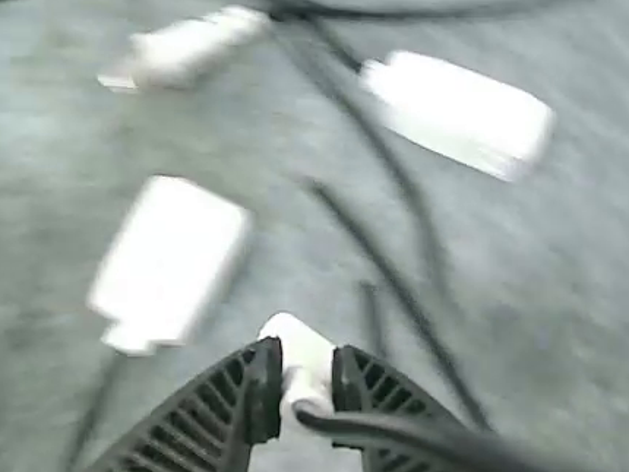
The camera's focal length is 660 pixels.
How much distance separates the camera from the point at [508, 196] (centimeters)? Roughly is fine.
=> 24
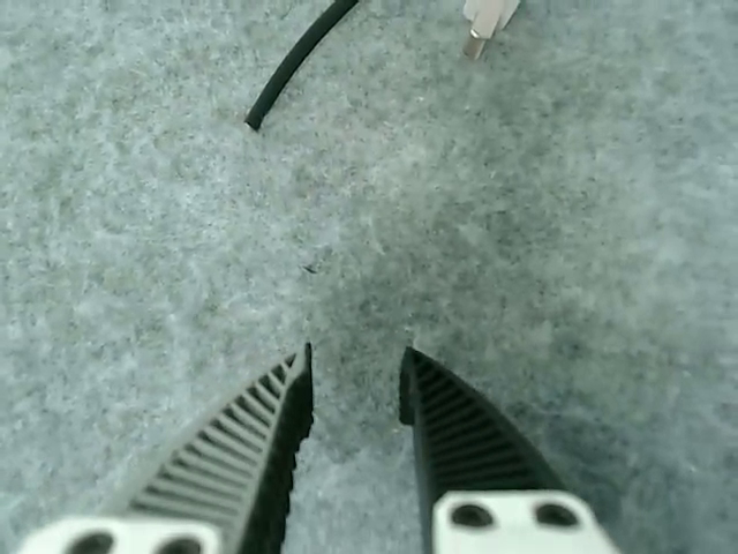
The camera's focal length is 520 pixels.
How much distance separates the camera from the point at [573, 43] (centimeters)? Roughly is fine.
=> 15
